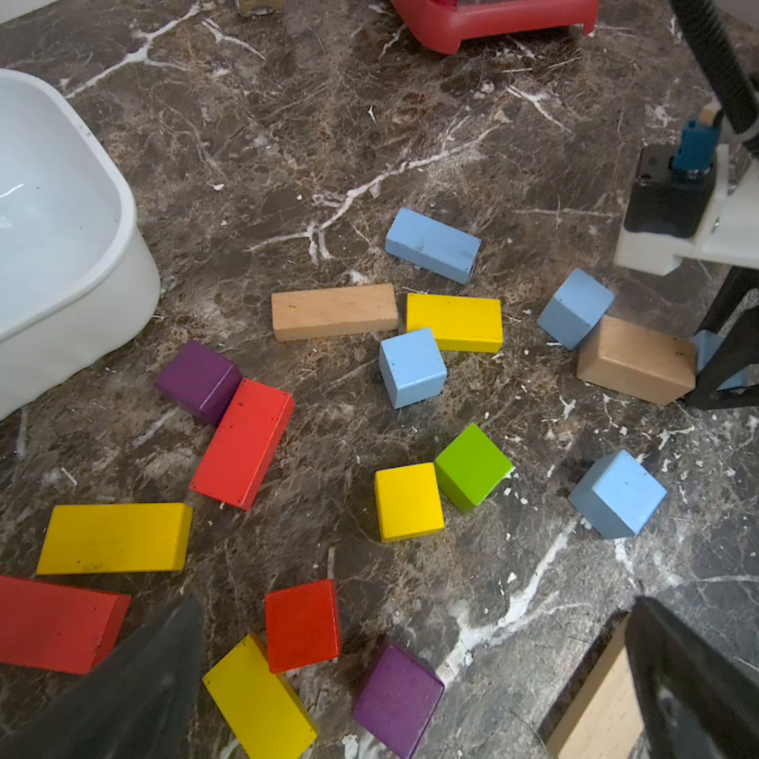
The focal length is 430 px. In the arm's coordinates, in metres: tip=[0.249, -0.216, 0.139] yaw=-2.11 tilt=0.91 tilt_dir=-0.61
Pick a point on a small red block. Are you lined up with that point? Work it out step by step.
Small red block: pixel (42, 625)
Spot straight below the gripper: (392, 603)
Offset right in the image: about -0.153 m
Offset up in the image: about -0.008 m
Image right, in the arm's axes = (cos(yaw), sin(yaw)) = (cos(-2.11), sin(-2.11)) = (-0.513, -0.858)
Image up, in the arm's axes = (-sin(yaw), cos(yaw)) = (0.858, -0.513)
Move = offset right * image right + offset up * image up = -0.153 * (-0.513, -0.858) + (-0.008) * (0.858, -0.513) = (0.072, 0.135) m
New position = tip + move = (0.249, -0.216) + (0.072, 0.135) = (0.321, -0.081) m
Length of the move = sqrt(0.072^2 + 0.135^2) = 0.153 m
Lined up (within 0.02 m)? 0.153 >= 0.02, so no
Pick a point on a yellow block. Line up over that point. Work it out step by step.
Yellow block: pixel (114, 536)
Spot straight below the gripper: (392, 603)
Offset right in the image: about -0.133 m
Offset up in the image: about 0.028 m
Image right, in the arm's axes = (cos(yaw), sin(yaw)) = (cos(-2.11), sin(-2.11)) = (-0.513, -0.858)
Image up, in the arm's axes = (-sin(yaw), cos(yaw)) = (0.858, -0.513)
Move = offset right * image right + offset up * image up = -0.133 * (-0.513, -0.858) + 0.028 * (0.858, -0.513) = (0.092, 0.100) m
New position = tip + move = (0.249, -0.216) + (0.092, 0.100) = (0.341, -0.116) m
Length of the move = sqrt(0.092^2 + 0.100^2) = 0.136 m
Lined up before moving (within 0.02 m)? 0.136 >= 0.02, so no
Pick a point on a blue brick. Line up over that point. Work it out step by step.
Blue brick: pixel (422, 241)
Spot straight below the gripper: (392, 603)
Offset right in the image: about 0.014 m
Offset up in the image: about 0.204 m
Image right, in the arm's axes = (cos(yaw), sin(yaw)) = (cos(-2.11), sin(-2.11)) = (-0.513, -0.858)
Image up, in the arm's axes = (-sin(yaw), cos(yaw)) = (0.858, -0.513)
Move = offset right * image right + offset up * image up = 0.014 * (-0.513, -0.858) + 0.204 * (0.858, -0.513) = (0.168, -0.117) m
New position = tip + move = (0.249, -0.216) + (0.168, -0.117) = (0.417, -0.333) m
Length of the move = sqrt(0.168^2 + (-0.117)^2) = 0.205 m
Lined up before moving (within 0.02 m)? 0.205 >= 0.02, so no
